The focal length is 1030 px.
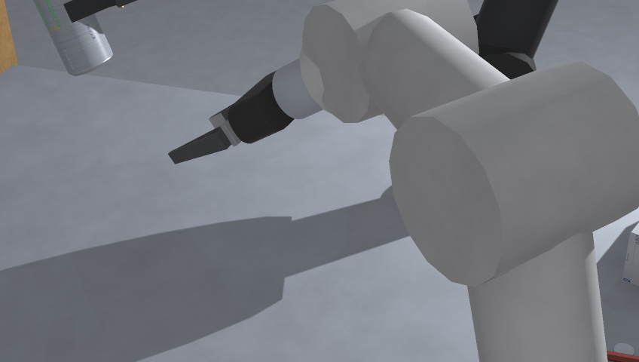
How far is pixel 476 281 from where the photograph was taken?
0.584 meters

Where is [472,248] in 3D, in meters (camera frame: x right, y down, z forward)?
(0.085, 0.038, 0.576)

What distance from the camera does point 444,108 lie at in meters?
0.582

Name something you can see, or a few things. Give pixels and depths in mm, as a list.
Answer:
- coin (624, 348): 978 mm

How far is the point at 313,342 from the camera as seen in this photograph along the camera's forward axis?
3.288 ft

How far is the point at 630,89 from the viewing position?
10.113ft

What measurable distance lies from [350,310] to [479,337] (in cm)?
40.9

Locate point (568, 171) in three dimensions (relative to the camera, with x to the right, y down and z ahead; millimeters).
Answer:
(136, -5, 564)

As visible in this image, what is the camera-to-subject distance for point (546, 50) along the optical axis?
3311 mm

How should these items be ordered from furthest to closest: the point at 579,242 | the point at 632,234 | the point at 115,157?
the point at 115,157
the point at 632,234
the point at 579,242

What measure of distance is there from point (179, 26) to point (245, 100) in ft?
8.764

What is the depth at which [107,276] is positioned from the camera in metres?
1.096

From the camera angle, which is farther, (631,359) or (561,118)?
(631,359)

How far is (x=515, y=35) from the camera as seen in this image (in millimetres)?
1058

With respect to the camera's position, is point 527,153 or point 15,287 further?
point 15,287

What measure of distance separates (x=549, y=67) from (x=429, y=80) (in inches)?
3.47

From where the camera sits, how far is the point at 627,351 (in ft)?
3.200

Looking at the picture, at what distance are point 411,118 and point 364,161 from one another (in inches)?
26.90
